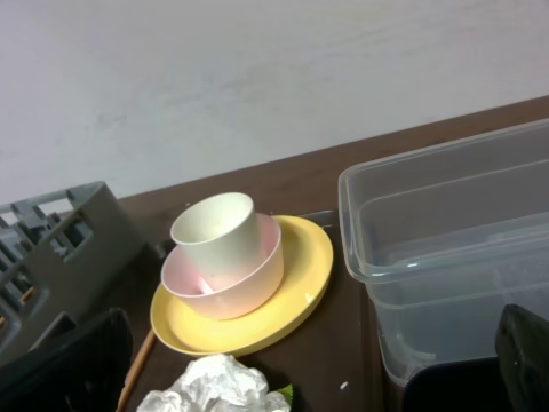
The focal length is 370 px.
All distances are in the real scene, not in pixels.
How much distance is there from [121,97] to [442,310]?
0.588m

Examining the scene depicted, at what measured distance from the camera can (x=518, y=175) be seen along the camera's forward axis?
297 mm

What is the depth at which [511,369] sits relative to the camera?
84mm

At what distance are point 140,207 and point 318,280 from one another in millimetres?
418

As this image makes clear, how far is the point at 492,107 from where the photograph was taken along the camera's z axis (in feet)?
1.787

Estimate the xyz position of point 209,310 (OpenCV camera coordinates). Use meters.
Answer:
(-0.057, 0.093, 0.337)

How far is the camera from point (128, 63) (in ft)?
1.944

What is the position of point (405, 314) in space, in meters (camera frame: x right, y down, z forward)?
(0.078, 0.064, 0.214)

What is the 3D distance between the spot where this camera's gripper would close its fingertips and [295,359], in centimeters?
21.0

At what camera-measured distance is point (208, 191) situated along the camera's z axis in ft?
2.040

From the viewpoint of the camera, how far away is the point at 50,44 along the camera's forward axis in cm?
59.5

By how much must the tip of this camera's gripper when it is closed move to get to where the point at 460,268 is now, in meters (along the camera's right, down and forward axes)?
(0.092, -0.001, 0.096)

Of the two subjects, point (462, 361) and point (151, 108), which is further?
point (151, 108)

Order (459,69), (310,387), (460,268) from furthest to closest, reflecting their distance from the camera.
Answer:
(459,69) → (310,387) → (460,268)

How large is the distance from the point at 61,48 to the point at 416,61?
54.2 centimetres

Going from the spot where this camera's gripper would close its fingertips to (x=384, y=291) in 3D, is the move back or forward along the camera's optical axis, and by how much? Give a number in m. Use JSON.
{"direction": "forward", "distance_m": 0.111}

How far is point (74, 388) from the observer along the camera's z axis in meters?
0.079

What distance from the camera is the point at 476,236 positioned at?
13.10 inches

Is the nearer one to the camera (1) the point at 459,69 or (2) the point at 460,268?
(2) the point at 460,268

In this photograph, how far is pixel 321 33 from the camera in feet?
1.734

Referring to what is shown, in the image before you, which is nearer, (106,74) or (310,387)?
(310,387)

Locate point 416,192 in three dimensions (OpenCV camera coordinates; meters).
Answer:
(0.124, -0.011, 0.314)

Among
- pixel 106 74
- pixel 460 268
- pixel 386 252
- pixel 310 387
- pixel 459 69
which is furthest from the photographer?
pixel 106 74

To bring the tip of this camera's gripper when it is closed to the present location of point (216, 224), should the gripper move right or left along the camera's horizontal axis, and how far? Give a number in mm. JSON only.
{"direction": "left", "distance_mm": 61}

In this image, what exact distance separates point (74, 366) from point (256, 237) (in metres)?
0.246

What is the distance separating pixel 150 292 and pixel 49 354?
377mm

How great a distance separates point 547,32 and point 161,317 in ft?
2.009
